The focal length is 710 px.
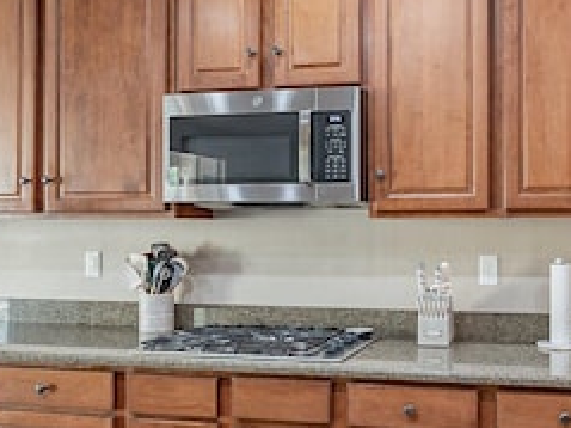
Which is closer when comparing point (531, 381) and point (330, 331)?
point (531, 381)

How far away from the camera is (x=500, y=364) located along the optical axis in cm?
212

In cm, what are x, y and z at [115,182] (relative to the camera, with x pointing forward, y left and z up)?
(284, 61, 12)

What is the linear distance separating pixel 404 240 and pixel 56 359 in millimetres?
1297

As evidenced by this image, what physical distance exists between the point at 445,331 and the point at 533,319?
353 mm

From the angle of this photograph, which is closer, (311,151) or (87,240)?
(311,151)

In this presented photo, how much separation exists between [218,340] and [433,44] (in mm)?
1293

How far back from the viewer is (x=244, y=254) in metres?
3.03

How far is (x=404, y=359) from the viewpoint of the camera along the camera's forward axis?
7.40 ft

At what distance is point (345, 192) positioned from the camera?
243 cm

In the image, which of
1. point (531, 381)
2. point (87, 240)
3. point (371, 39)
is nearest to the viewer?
point (531, 381)

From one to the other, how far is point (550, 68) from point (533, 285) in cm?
83

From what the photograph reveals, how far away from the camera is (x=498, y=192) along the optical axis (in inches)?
89.9

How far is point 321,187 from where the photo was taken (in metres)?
2.47

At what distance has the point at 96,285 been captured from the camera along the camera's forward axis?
10.8 feet

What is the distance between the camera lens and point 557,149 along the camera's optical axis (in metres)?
2.19

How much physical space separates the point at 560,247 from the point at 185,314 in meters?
1.58

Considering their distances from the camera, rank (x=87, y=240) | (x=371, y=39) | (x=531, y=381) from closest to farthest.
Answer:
(x=531, y=381), (x=371, y=39), (x=87, y=240)

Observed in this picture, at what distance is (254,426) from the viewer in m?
2.31

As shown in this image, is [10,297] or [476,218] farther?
[10,297]

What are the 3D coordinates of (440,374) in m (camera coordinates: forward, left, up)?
(2.07, -0.47, -0.48)

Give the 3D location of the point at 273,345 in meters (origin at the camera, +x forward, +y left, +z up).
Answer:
(2.51, 0.02, -0.46)

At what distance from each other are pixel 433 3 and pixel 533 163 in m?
0.64
